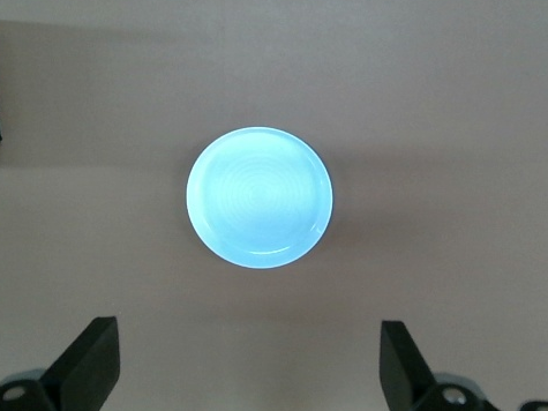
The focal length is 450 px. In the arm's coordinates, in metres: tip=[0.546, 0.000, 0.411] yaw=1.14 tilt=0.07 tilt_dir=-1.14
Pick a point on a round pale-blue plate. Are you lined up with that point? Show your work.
Round pale-blue plate: at (259, 196)
Going straight down, the gripper lands at: (287, 160)
Error right in the picture ≈ -0.037 m
Error up in the picture ≈ -0.049 m
Picture right, in the arm's axes = (cos(yaw), sin(yaw)) = (cos(1.14), sin(1.14)) = (0.418, 0.909)
Picture up, in the arm's axes = (-sin(yaw), cos(yaw)) = (-0.909, 0.418)
Move = error right × picture right + error up × picture up = -0.037 × (0.418, 0.909) + (-0.049) × (-0.909, 0.418) = (0.029, -0.054) m
Goal = tip + move = (0.546, 0.000) + (0.029, -0.054) = (0.575, -0.054) m
Distance to move = √(0.029² + (-0.054)²) = 0.061 m
Lined up (within 0.02 m)? 0.061 ≥ 0.02, so no
